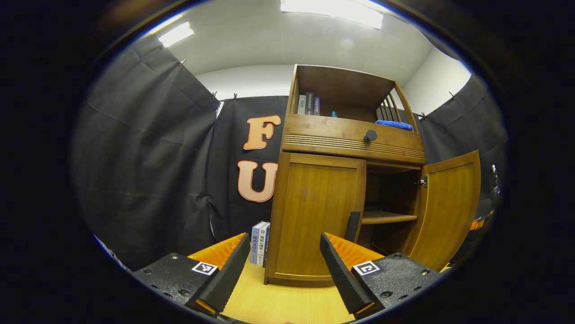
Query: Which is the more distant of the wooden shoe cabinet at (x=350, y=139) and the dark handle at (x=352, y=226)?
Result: wooden shoe cabinet
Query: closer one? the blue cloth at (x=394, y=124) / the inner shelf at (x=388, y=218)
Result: inner shelf
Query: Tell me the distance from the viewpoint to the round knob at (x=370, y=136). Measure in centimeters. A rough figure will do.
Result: 39
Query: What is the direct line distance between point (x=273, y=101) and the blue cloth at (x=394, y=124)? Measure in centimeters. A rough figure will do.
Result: 92
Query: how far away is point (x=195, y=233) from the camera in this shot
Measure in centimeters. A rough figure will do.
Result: 72
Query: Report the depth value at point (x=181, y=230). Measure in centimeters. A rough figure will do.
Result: 63
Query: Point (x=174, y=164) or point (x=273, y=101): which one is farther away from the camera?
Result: point (x=273, y=101)
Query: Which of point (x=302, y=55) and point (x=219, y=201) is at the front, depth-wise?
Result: point (x=219, y=201)
